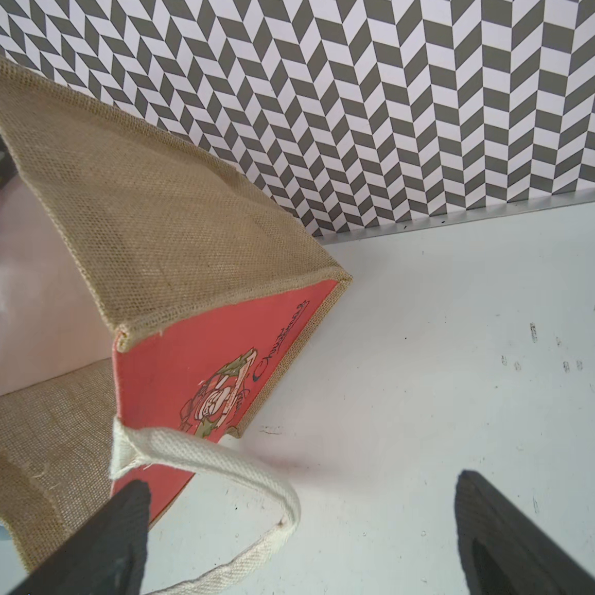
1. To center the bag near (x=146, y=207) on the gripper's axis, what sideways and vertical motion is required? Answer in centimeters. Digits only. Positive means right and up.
[-6.7, 4.5]
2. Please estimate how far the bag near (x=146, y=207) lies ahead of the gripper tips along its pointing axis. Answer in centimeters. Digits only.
11.6
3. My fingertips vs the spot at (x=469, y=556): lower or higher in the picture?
higher
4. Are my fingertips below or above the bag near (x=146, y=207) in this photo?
below
